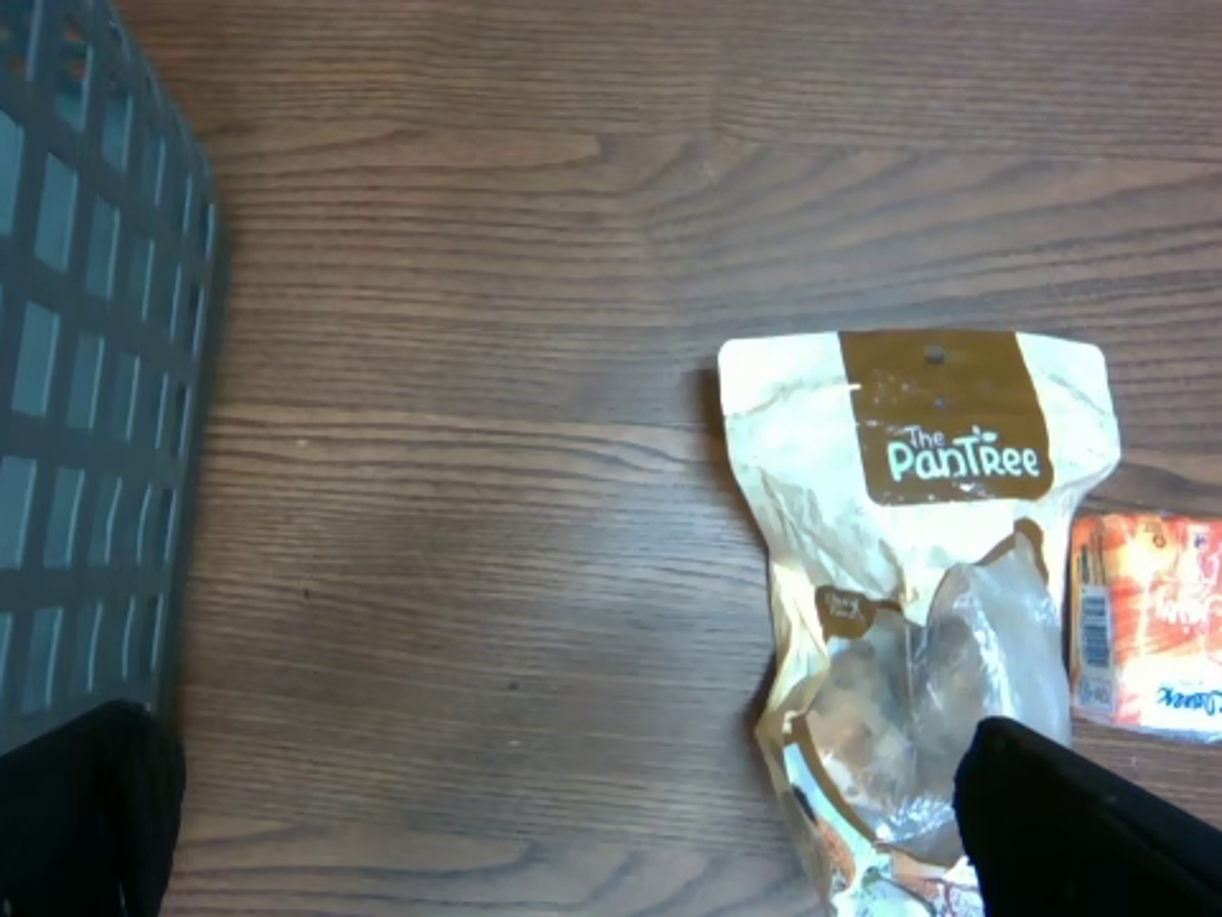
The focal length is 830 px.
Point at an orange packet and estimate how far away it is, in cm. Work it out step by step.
Pixel: (1159, 602)
Opposite edges: (1165, 518), (1165, 732)
Span in pixels = 732 − 518 = 214 px
True span ≈ 7.5 cm
Depth = focal length × true span / span in pixels = 830 × 7.5 / 214 = 29.1 cm
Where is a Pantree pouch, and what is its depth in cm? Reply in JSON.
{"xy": [922, 441], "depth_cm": 28.1}
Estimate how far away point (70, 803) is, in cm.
7.9
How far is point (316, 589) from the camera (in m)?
0.327
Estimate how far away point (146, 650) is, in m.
0.289
